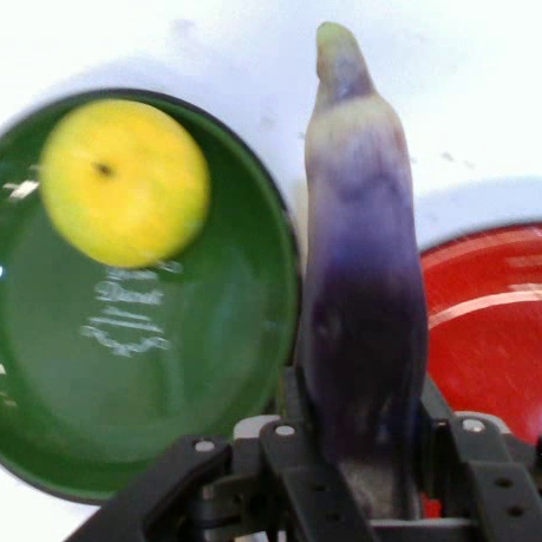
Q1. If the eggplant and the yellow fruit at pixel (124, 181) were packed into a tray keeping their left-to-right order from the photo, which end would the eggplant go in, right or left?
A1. right

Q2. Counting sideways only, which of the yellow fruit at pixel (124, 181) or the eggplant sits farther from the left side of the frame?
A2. the eggplant

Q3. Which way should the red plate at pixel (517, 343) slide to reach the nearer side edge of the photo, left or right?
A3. right

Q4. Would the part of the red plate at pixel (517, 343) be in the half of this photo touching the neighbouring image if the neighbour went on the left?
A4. no

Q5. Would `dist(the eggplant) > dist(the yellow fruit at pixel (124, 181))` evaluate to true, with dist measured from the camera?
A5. no

